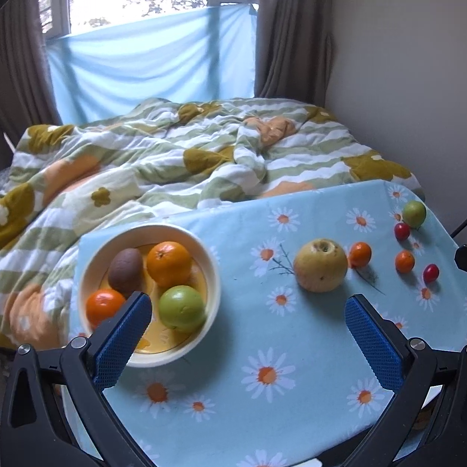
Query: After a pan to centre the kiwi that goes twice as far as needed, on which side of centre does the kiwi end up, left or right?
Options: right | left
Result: right
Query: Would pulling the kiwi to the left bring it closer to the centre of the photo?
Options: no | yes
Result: no
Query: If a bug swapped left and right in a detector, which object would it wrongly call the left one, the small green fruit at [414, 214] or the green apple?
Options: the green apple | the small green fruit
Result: the small green fruit
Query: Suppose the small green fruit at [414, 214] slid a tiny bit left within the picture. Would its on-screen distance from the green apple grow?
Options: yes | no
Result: no
